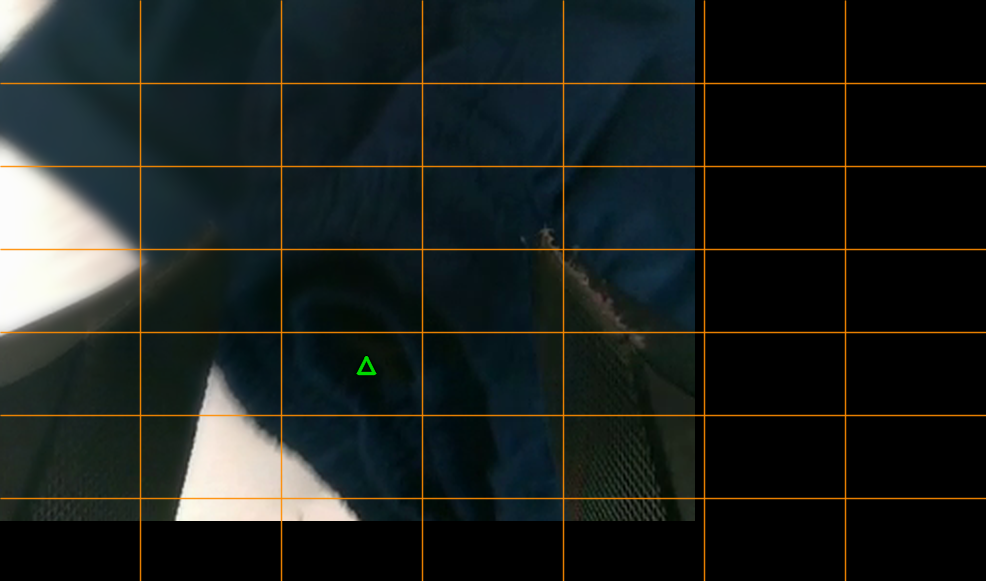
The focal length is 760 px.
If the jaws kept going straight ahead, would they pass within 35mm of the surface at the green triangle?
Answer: No.
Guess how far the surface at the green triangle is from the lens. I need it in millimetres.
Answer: 211mm.
